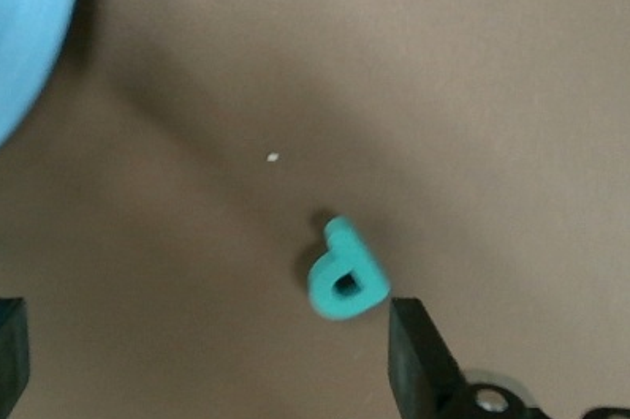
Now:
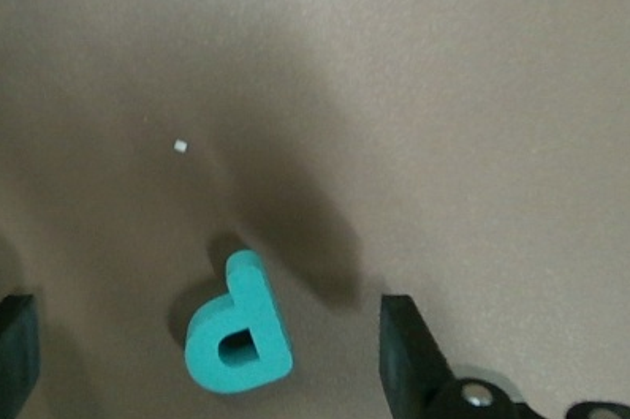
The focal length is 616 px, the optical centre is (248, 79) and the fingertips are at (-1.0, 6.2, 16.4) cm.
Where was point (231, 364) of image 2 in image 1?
[344, 298]
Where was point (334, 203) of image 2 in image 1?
[405, 168]
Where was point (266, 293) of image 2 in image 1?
[359, 244]
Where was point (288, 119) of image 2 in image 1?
[349, 118]
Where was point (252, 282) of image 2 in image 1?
[346, 239]
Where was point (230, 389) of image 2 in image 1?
[347, 315]
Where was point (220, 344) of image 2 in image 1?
[333, 287]
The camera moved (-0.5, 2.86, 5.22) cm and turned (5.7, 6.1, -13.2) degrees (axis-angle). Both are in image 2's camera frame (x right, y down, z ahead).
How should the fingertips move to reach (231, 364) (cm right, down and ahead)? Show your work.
In image 1: (344, 298)
Lens distortion: small
With the camera's turn undone = (344, 298) rotated by (-5.7, -6.1, 13.2) degrees = (219, 377)
Shift in y = 377 - 364 = 13 px
Pixels from centre = 377 - 79 = 298 px
Depth = (focal length * move down - pixels from centre * move ahead) / shift = (616 * 2.86 - 298 * 5.22) / 13 = (1761.76 - 1555.56) / 13 = 206.2 / 13 = 15.9 cm
Right of the camera = (x - centre x) * depth / focal length = (231 - 248) * 15.9 / 616 = -0.4 cm
Down from the camera = (y - centre y) * depth / focal length = (364 - 79) * 15.9 / 616 = 7.4 cm
Offset = (right, down, depth) - fingertips = (-0.4, 7.4, 15.9) - (-1.0, 6.2, 16.4) = (0.6, 1.2, -0.5) cm
Between the fingers? yes
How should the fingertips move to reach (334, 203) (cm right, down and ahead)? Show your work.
In image 1: (405, 168)
Lens distortion: small
With the camera's turn undone = (405, 168) rotated by (-5.7, -6.1, 13.2) degrees = (309, 255)
Shift in y = 255 - 203 = 52 px
Pixels from centre = 255 - 79 = 176 px
Depth = (focal length * move down - pixels from centre * move ahead) / shift = (616 * 2.86 - 176 * 5.22) / 52 = (1761.76 - 918.72) / 52 = 843.04 / 52 = 16.2 cm
Right of the camera = (x - centre x) * depth / focal length = (334 - 248) * 16.2 / 616 = 2.3 cm
Down from the camera = (y - centre y) * depth / focal length = (203 - 79) * 16.2 / 616 = 3.3 cm
Offset = (right, down, depth) - fingertips = (2.3, 3.3, 16.2) - (-1.0, 6.2, 16.4) = (3.3, -2.9, -0.2) cm
Between the fingers? no
